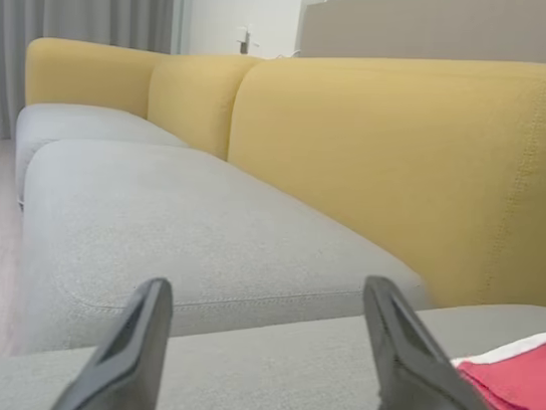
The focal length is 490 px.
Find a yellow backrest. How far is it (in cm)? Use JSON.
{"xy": [467, 158], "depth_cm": 75.5}
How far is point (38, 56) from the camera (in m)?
2.404
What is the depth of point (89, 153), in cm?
119.6
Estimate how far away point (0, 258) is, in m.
1.398
